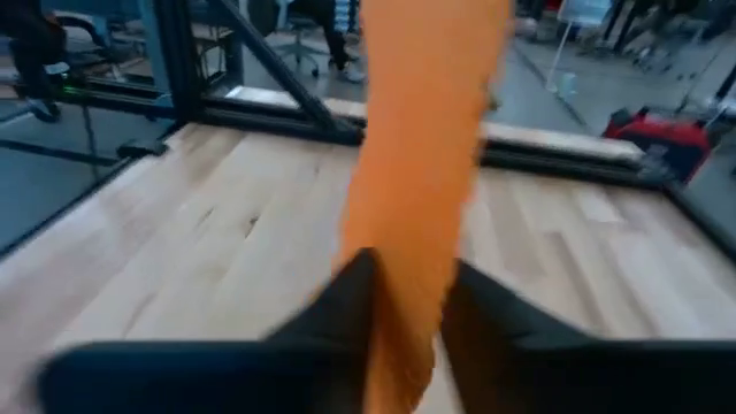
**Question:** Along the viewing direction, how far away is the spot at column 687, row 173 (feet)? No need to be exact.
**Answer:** Approximately 7 feet.

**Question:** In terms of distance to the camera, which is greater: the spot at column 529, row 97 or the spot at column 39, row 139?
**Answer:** The spot at column 529, row 97 is the farther one.

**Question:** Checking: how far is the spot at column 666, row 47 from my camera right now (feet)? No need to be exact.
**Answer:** It's about 14 feet away.

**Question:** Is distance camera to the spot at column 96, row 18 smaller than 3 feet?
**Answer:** no

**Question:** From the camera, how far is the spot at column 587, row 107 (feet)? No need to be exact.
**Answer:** Its depth is about 10 feet.

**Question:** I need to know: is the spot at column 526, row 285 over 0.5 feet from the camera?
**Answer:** yes

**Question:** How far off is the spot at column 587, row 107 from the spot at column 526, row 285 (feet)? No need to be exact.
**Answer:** 11 feet

